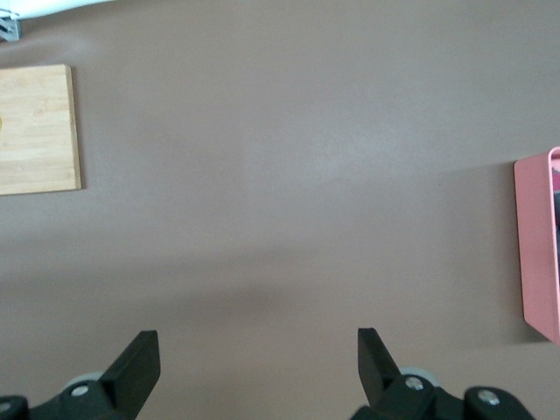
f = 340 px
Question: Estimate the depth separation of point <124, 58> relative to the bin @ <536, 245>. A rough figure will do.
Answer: 4 inches

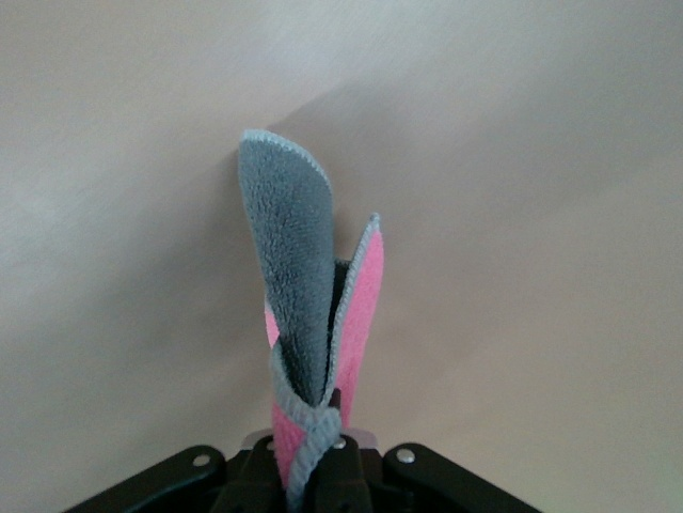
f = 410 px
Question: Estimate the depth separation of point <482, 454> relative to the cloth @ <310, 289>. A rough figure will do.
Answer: 7 inches

